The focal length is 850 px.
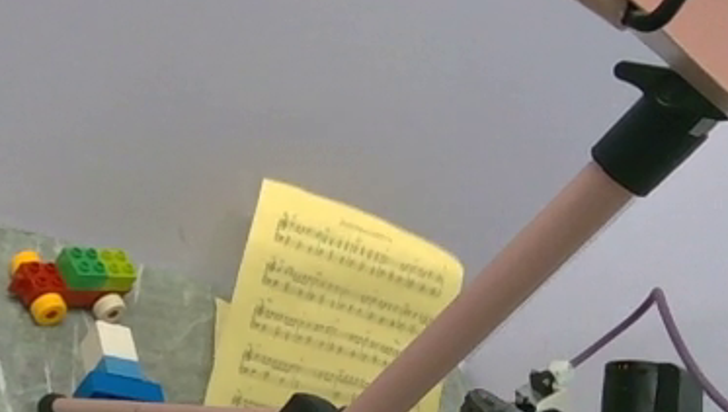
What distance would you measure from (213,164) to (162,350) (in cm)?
17.9

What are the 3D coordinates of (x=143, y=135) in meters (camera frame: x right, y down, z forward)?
(-0.196, -0.062, 0.738)

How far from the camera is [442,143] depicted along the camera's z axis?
34.63 inches

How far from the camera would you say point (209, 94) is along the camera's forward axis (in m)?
0.738

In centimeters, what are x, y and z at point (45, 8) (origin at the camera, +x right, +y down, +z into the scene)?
(-24.3, -15.0, 63.4)

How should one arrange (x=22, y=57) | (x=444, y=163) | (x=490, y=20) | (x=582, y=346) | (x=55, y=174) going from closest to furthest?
(x=22, y=57) < (x=55, y=174) < (x=490, y=20) < (x=444, y=163) < (x=582, y=346)

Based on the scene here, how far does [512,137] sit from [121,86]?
41.4cm

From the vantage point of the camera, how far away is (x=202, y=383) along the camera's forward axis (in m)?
0.740

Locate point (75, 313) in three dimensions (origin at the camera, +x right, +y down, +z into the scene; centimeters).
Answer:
(-25.0, 9.2, 70.0)

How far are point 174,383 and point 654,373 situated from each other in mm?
390

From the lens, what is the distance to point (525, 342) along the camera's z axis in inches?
43.33

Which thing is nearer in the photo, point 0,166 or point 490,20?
point 0,166

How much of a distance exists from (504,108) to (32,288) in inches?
19.34

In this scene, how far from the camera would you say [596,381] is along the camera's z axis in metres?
1.012

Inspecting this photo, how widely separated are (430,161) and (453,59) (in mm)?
115

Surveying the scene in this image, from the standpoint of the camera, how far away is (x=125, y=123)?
0.723 metres

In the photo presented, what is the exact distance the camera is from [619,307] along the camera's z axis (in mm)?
1025

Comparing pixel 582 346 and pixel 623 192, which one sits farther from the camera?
pixel 582 346

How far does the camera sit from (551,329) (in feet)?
3.543

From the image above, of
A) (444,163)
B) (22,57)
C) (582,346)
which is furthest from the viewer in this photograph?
(582,346)

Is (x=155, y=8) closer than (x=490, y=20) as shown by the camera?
Yes

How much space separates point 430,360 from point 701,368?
0.706 m

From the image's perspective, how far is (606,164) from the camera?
29.1 centimetres
